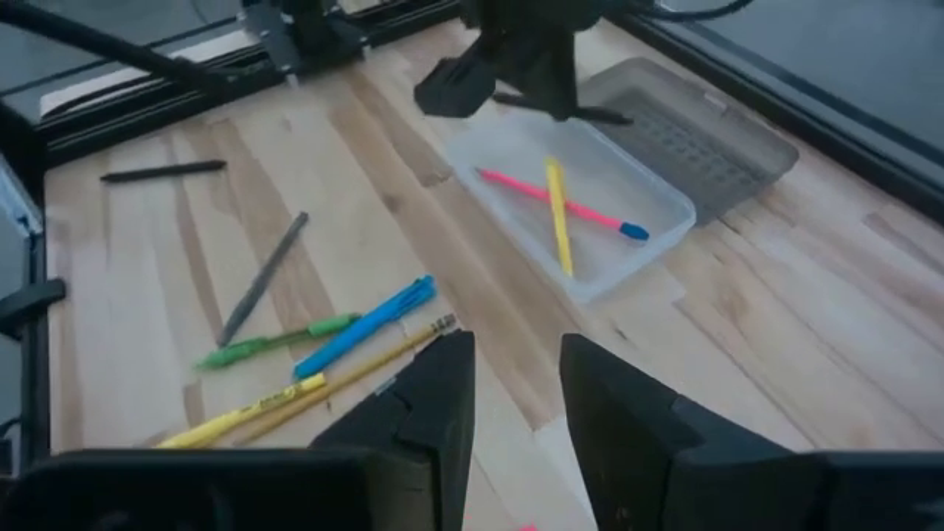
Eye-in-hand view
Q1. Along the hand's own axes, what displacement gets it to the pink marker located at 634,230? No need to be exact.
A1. right by 13 centimeters, then down by 6 centimeters, then forward by 31 centimeters

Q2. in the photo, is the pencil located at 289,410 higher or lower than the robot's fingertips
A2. lower

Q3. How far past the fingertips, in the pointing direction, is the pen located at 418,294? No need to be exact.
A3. roughly 28 centimeters

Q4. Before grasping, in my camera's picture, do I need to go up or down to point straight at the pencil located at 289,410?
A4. down

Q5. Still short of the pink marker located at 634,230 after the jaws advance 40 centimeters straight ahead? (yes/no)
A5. no

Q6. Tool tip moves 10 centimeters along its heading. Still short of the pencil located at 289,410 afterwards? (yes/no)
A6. yes

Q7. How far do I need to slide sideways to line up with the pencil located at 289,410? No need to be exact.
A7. left by 15 centimeters

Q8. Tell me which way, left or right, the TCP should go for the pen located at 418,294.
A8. left

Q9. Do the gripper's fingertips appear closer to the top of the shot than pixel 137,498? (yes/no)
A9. yes

